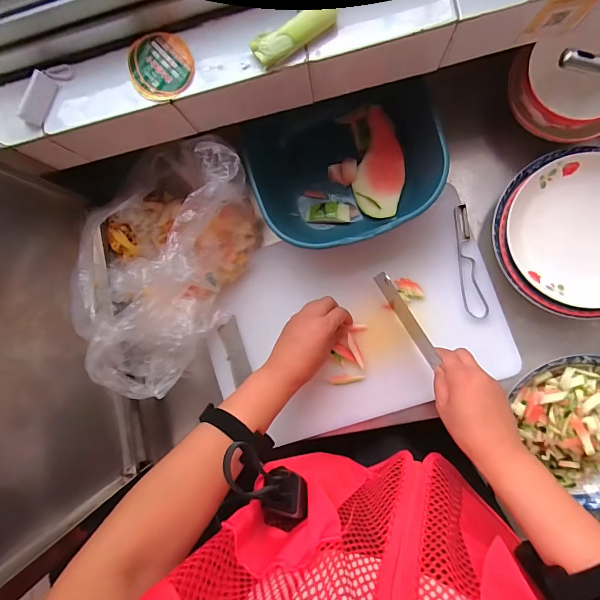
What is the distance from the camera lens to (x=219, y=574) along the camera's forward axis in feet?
1.029

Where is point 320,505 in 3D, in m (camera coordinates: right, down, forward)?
(0.020, 0.197, 0.355)

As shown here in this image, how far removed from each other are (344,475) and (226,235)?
0.363 m

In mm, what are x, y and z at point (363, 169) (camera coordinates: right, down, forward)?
(94, -193, 546)

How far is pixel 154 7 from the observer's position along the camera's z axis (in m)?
0.396

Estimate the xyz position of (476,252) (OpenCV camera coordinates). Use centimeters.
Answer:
(25.3, -6.8, 53.2)

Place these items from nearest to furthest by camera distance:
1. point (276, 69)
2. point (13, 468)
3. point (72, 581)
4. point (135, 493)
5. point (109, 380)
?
1. point (72, 581)
2. point (135, 493)
3. point (276, 69)
4. point (109, 380)
5. point (13, 468)

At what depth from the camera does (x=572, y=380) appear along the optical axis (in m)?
0.462

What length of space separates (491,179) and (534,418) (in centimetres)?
33.8

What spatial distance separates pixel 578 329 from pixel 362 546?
0.424 meters

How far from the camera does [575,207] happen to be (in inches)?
19.53

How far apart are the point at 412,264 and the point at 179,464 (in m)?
0.404

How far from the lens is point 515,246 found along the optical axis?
1.592 feet

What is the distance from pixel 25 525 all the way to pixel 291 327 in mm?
507

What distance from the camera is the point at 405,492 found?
1.284ft

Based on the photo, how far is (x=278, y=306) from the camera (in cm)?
59.3

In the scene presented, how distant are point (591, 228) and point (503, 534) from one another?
0.400 meters

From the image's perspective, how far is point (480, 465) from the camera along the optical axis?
0.377 m

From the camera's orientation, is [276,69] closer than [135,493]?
No

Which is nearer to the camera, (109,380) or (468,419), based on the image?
(468,419)

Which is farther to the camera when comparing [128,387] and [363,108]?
[363,108]

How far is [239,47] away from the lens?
38.6 centimetres

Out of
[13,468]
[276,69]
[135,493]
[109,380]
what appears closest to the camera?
[135,493]
